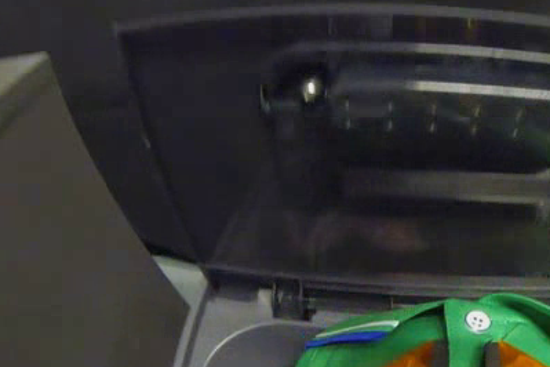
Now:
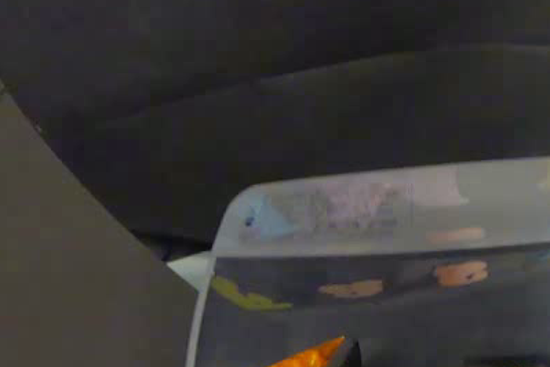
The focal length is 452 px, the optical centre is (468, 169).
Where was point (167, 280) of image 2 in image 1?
[160, 288]
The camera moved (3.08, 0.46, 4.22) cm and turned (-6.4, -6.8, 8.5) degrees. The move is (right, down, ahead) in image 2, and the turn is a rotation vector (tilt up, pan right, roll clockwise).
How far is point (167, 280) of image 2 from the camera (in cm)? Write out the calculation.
Match in image 1: (160, 288)
Lens distortion: too large to triangulate
Depth by eye ≈ 26.4 cm
